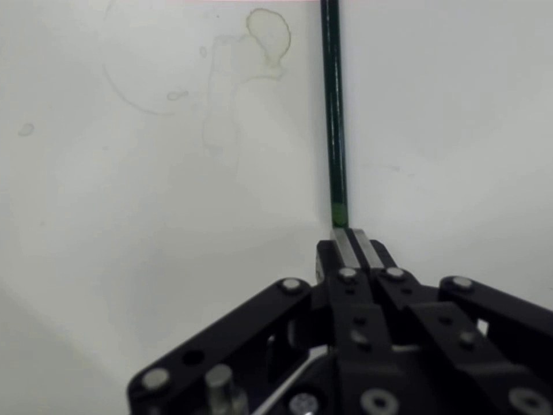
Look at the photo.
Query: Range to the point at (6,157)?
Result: Approx. 18.0 cm
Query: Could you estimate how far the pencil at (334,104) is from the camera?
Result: Approx. 16.4 cm
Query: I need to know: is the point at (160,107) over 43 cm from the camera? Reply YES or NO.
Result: NO
